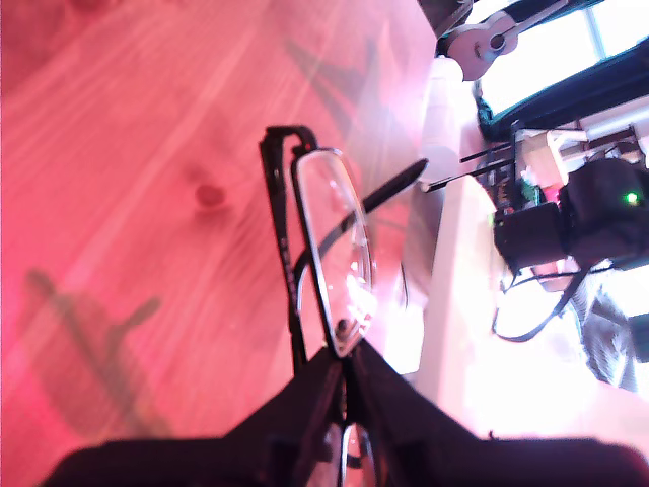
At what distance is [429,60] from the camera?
0.506m

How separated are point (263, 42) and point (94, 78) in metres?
0.119

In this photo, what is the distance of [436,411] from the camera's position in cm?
8.7

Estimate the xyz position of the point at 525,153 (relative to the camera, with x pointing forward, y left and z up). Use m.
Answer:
(2.561, -1.079, 0.530)

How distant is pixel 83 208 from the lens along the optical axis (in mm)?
158

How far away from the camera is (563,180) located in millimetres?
2407

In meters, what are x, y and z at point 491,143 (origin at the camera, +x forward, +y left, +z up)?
(3.696, -1.282, 0.848)

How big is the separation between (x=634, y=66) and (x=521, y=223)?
10.876 feet

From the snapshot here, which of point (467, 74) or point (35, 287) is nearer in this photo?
point (35, 287)

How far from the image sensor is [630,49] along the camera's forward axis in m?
3.048

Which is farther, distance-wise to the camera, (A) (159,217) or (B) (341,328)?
(A) (159,217)

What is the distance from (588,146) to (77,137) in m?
3.558

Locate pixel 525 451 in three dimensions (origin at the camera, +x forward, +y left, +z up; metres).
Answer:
(0.055, -0.023, -0.024)

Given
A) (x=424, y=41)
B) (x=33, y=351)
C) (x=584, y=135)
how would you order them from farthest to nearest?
(x=584, y=135) > (x=424, y=41) > (x=33, y=351)

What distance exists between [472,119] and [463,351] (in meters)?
3.474

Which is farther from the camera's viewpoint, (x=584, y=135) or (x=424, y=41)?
(x=584, y=135)

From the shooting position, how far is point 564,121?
332.1 cm

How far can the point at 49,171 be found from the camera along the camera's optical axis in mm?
152

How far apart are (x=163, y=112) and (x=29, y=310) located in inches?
3.89

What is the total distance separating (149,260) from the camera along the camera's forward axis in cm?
17.3

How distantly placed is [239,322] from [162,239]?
0.159 feet

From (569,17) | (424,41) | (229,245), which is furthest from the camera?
(569,17)

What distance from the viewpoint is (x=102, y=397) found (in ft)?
0.483
